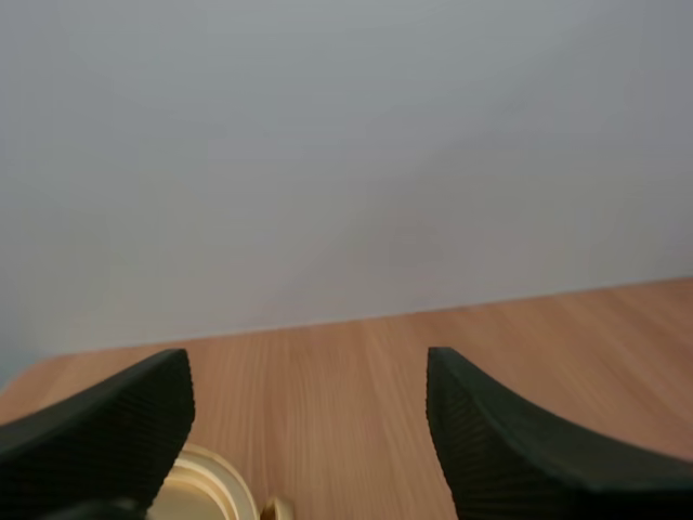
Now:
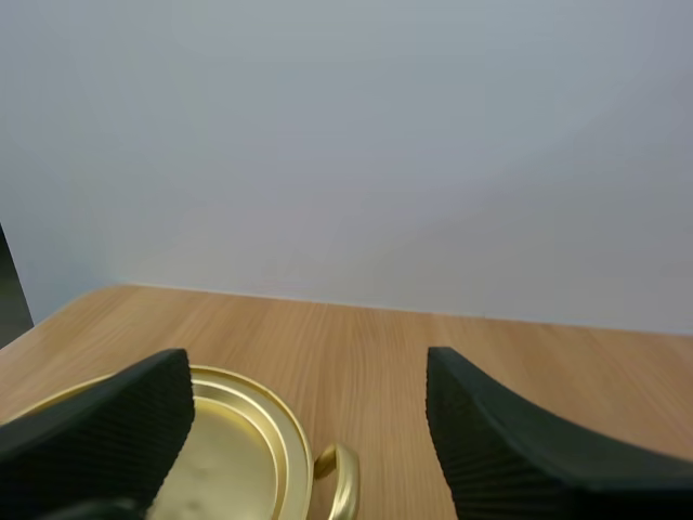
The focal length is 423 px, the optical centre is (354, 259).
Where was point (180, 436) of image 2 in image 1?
on the gripper
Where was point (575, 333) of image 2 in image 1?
hidden
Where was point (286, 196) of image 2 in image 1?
hidden
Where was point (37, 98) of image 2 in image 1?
out of view
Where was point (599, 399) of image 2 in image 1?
hidden
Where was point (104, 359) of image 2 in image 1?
out of view
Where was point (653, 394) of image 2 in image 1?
hidden
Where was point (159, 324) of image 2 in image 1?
out of view
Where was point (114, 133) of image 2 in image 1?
out of view
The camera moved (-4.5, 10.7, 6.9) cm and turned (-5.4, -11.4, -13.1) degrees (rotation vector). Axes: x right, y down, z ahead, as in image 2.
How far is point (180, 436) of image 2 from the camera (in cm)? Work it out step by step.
In image 1: it moves with the camera, so can't triangulate
Estimated depth ≈ 11.2 cm
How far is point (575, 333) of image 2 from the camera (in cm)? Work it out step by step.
In image 1: hidden, so can't triangulate
Estimated depth ≈ 48.8 cm
